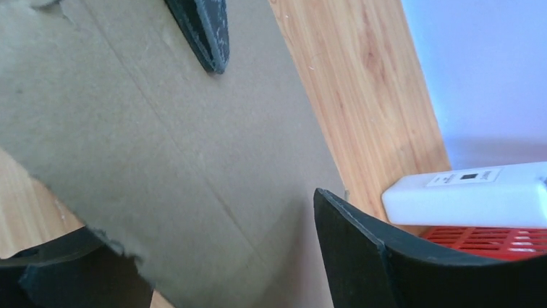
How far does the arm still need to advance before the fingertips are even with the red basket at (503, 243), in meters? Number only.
0.07
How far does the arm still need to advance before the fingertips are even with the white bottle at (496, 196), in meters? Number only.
0.09
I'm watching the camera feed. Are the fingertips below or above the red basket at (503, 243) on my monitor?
above
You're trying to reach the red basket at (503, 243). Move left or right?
right
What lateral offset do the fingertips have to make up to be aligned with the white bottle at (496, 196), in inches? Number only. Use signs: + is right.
+10
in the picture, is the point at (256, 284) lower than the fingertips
yes
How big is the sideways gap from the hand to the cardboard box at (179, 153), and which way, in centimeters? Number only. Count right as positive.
-1
